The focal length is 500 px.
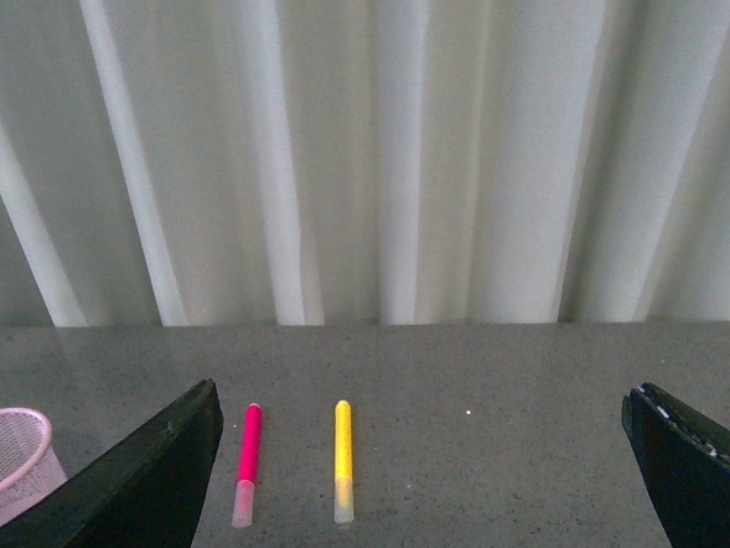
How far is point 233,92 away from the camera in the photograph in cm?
56.1

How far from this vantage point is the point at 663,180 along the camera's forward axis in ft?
1.808

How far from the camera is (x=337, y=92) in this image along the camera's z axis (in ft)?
1.797

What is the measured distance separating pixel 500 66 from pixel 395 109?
120 mm

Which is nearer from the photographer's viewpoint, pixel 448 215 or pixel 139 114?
pixel 139 114

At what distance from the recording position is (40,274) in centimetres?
62.2

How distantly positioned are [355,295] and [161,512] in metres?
0.605

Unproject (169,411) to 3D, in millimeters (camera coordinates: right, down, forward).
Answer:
(-35, 24, 87)

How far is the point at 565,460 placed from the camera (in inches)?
17.37

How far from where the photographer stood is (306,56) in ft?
1.674

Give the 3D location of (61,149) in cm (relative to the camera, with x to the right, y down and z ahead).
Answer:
(-34.9, -14.3, 57.2)

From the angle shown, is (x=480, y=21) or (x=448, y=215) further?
(x=448, y=215)

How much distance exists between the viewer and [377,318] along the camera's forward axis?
69.6 cm

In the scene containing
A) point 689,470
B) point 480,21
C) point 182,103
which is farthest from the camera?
point 182,103

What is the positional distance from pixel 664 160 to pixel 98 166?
0.662 m

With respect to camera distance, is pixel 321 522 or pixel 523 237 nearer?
pixel 321 522

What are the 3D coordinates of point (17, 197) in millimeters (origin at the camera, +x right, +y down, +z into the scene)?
(-393, -86, 564)

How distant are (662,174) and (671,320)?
0.712 feet

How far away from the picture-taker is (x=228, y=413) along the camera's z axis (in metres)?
0.508

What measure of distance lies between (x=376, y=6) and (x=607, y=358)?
46.9cm

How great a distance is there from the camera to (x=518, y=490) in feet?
1.358

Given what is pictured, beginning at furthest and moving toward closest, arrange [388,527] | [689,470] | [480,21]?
[480,21] > [388,527] > [689,470]

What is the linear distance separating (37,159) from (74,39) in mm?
137
